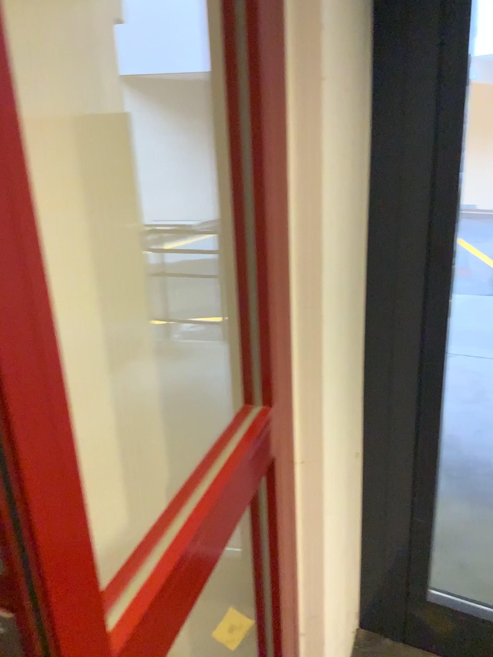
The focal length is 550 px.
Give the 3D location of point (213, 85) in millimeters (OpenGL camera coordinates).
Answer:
(-55, 402, -925)

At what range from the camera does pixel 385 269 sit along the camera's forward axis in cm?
137

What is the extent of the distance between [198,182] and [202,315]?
25 cm

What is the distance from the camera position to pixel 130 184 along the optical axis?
41.3 inches

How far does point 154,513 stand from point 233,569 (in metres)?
0.28

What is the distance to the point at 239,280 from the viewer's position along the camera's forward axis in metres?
0.87

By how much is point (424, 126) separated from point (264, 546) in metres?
0.95

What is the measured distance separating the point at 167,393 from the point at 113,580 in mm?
580

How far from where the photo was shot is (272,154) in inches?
32.3

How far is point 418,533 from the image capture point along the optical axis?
5.09 feet

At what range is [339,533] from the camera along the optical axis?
135cm

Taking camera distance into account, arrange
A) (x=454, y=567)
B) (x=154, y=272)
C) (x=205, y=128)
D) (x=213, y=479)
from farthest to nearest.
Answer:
(x=454, y=567) > (x=154, y=272) > (x=205, y=128) > (x=213, y=479)

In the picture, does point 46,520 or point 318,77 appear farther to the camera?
point 318,77

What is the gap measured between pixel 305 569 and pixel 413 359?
22.8 inches

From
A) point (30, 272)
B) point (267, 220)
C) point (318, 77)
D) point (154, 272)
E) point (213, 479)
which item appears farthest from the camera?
point (154, 272)

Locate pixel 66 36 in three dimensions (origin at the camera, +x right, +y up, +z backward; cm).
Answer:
(-35, 56, -108)

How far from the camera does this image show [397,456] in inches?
59.4

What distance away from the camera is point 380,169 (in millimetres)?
1304

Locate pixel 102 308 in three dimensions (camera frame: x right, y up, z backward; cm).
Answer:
(-33, 3, -126)

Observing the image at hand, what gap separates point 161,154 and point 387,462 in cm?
104

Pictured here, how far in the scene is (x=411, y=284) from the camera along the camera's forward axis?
1.35 metres

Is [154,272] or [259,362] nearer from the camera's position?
[259,362]

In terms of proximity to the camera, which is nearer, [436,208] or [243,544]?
[243,544]
